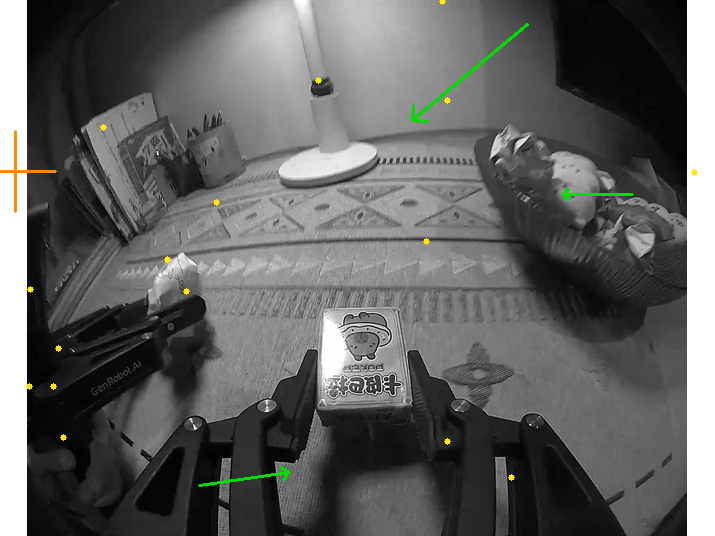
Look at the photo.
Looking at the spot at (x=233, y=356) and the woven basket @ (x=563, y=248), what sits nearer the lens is the woven basket @ (x=563, y=248).
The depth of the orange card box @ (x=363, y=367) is 10.7 cm.
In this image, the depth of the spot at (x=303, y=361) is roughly 10.7 cm.
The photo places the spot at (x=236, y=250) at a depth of 25.8 cm.
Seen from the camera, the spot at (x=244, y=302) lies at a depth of 20.4 cm.
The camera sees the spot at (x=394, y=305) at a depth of 18.0 cm.
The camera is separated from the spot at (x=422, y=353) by 15.3 cm.
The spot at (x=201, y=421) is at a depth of 6.4 cm.
